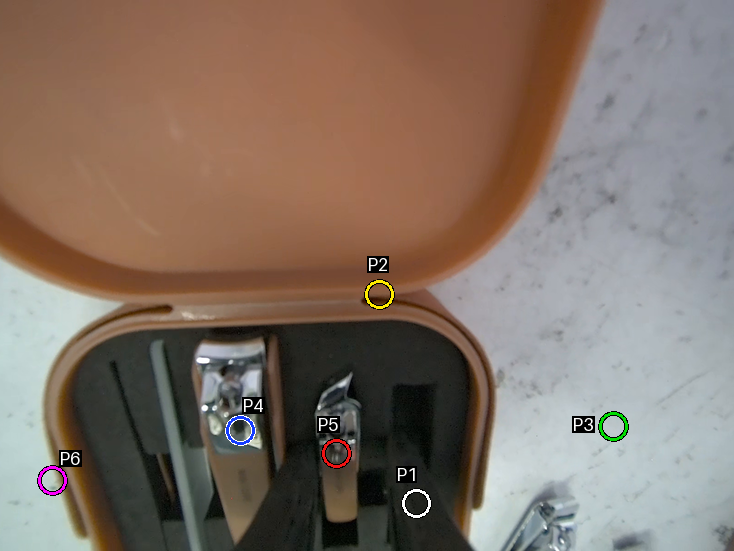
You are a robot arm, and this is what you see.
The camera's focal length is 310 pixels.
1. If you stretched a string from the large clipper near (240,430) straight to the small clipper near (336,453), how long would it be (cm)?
Around 2.6 centimetres.
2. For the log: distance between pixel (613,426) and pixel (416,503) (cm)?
Around 9.3 centimetres.
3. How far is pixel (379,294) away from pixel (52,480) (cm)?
Around 12.2 centimetres.
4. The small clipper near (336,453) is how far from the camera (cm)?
Around 8.2 centimetres.
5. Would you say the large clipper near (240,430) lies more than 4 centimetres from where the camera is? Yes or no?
Yes.
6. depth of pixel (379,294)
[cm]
Around 6.9 centimetres.
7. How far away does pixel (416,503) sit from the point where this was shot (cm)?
Around 6.6 centimetres.
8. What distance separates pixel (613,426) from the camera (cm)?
Around 11.7 centimetres.
